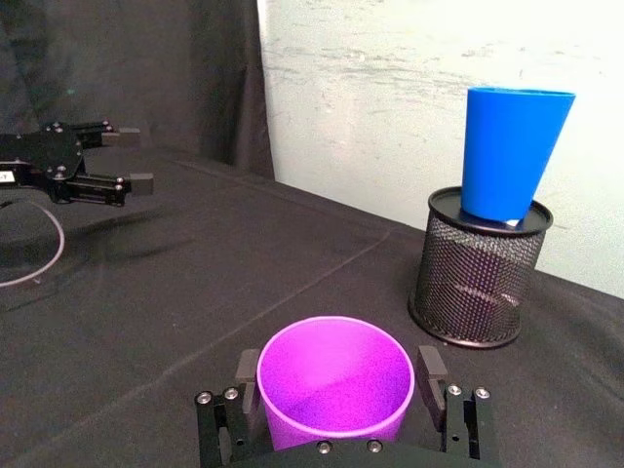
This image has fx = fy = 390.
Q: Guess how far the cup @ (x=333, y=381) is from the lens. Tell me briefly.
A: The cup @ (x=333, y=381) sits 17.0 cm from the camera.
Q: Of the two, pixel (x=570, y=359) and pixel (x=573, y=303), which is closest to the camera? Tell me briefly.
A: Looking at pixel (x=570, y=359) and pixel (x=573, y=303), the camera sits closer to pixel (x=570, y=359).
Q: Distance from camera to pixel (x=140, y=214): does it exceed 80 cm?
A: No.
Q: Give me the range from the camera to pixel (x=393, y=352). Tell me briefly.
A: The estimated depth of pixel (x=393, y=352) from the camera is 15.3 cm.
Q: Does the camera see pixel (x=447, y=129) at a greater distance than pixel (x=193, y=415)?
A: Yes.
